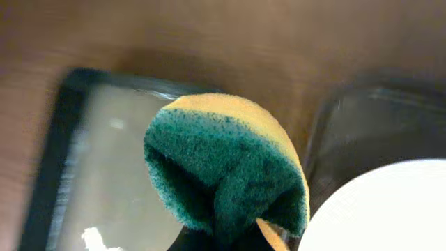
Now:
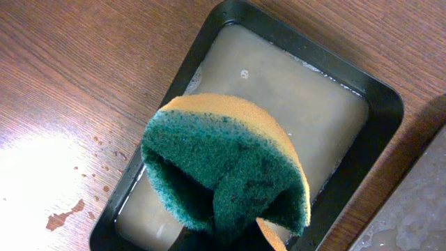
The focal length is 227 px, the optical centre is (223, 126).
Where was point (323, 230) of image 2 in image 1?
out of view
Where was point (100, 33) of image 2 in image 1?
[15, 128]
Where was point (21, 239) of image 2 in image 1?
out of view
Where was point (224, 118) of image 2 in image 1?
moved
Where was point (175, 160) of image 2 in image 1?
on the gripper
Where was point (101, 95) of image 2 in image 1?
[21, 178]
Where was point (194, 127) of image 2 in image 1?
moved
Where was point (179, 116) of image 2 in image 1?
moved
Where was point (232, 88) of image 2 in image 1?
[111, 139]
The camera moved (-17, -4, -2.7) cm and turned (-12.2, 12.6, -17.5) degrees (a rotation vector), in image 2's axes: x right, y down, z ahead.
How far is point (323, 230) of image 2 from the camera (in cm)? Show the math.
Same point in image 1: out of view, so can't triangulate
Depth by eye ≈ 21.1 cm
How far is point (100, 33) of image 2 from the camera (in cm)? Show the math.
Same point in image 1: (15, 128)
Lens distortion: small
Without the rotation = (15, 128) rotated by (12.2, -12.6, 17.5) degrees = (-99, -24)
Disparity in x = -99 − 100 = -199 px
Pixels from centre = -99 − 223 = -322 px
Depth = (focal length × move right − pixels from centre × move ahead) / disparity = (227 × (-17) − (-322) × (-2.7)) / (-199) = (-3859 − 869.4) / (-199) = -4728.4 / (-199) = 23.8 cm
